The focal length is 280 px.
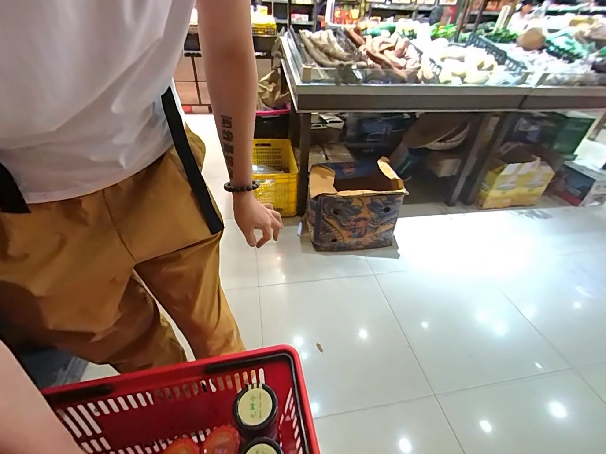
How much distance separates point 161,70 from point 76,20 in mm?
146

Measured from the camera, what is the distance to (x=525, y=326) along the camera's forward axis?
1.42m

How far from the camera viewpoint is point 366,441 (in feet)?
3.88

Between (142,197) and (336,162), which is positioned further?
(336,162)

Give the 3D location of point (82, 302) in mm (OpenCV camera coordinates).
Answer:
(-351, 120, 450)

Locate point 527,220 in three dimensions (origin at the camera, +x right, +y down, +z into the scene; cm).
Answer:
(167.0, -4.7, 209.9)

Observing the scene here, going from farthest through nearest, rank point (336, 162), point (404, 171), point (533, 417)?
point (404, 171)
point (336, 162)
point (533, 417)

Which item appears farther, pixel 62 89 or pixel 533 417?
pixel 533 417

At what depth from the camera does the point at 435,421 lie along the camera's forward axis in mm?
1066

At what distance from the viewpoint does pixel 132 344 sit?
0.65 metres

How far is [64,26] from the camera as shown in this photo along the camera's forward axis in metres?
0.18

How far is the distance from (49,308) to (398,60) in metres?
1.73

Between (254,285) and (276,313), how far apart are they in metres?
0.20

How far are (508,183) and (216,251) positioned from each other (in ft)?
7.36

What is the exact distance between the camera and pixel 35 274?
1.301 ft

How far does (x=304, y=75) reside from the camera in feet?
4.40

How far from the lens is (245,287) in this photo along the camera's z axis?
1426mm

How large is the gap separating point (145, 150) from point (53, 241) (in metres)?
0.19

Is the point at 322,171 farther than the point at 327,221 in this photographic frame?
Yes

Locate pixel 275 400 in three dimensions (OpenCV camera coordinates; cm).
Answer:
(-4.2, 26.0, 42.1)

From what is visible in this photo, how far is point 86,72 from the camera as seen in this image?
0.724 ft

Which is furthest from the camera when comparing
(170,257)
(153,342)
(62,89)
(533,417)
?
(533,417)

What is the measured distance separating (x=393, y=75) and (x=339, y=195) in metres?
0.67
